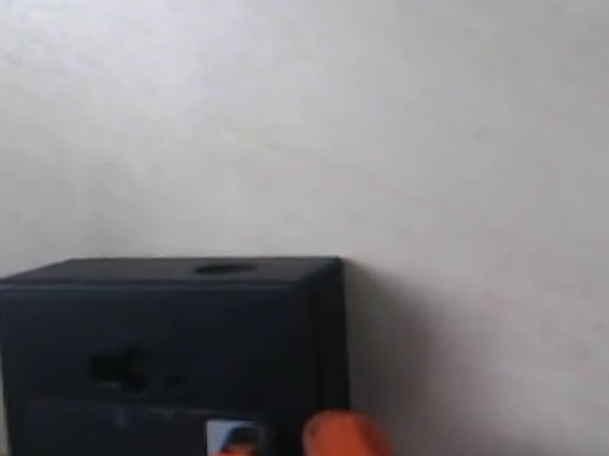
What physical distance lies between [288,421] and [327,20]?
0.199 feet

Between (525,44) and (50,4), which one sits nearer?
(525,44)

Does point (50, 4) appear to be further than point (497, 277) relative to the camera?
Yes

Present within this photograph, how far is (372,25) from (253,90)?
0.072 ft

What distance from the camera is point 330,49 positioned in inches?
5.24

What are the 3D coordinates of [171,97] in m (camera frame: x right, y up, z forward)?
(-0.022, 0.022, 0.146)

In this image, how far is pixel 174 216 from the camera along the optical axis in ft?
0.486

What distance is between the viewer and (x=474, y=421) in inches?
5.15

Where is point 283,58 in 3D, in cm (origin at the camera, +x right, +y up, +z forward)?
(-0.3, 2.6, 13.6)

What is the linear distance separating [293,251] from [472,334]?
3.1cm

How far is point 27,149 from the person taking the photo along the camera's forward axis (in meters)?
0.160

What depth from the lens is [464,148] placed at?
126 millimetres

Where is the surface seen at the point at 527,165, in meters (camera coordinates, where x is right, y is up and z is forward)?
(0.031, 0.009, 0.123)

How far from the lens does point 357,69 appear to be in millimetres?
132

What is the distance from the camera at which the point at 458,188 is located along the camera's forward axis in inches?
5.02

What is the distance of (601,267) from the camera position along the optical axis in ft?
0.397

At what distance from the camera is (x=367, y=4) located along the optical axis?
13.0 centimetres

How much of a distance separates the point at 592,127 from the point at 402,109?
0.027m

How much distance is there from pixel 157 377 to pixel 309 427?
0.023m
